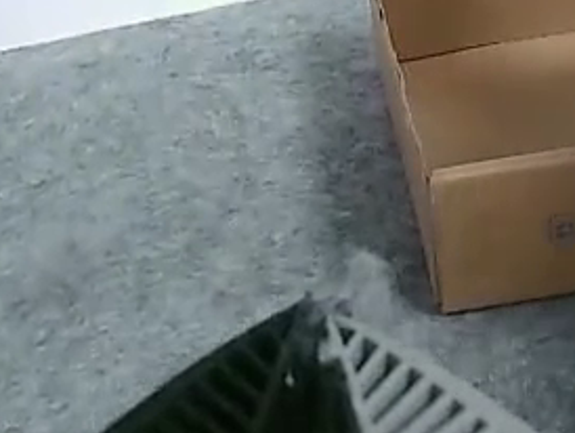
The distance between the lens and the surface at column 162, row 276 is 316 mm.
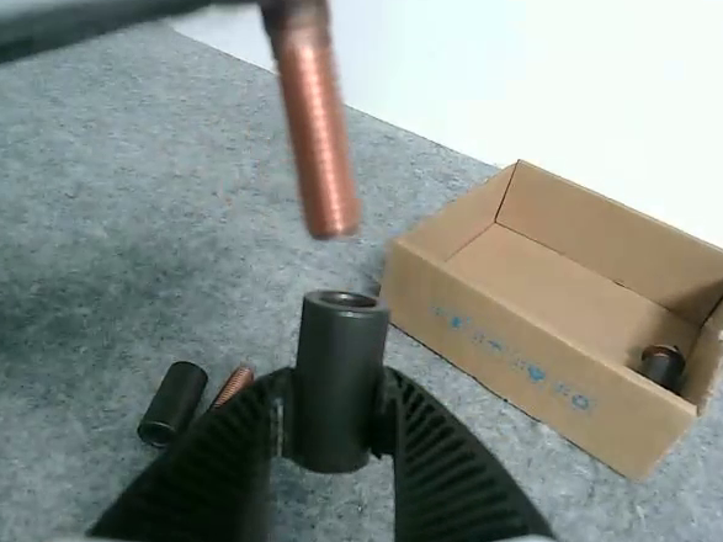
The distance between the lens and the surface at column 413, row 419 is 108 mm.
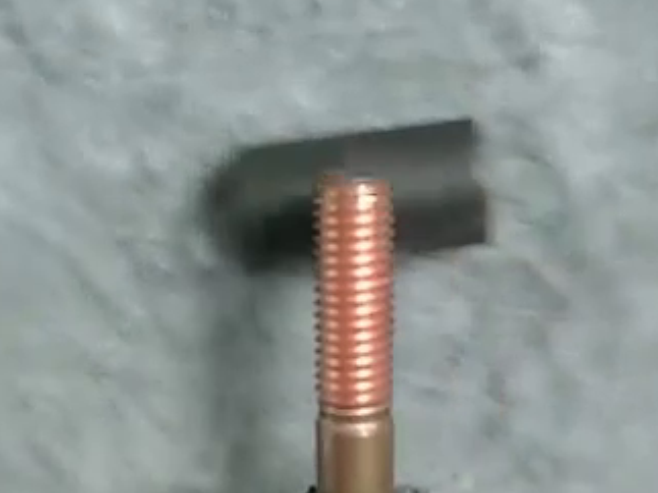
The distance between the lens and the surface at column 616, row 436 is 149 mm.
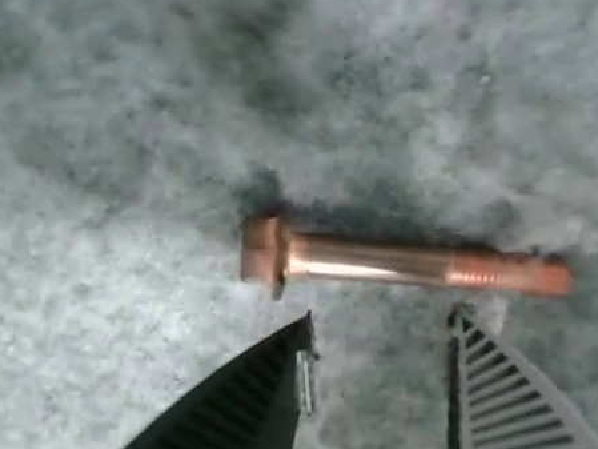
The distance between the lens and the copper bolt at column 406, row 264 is 131 mm.
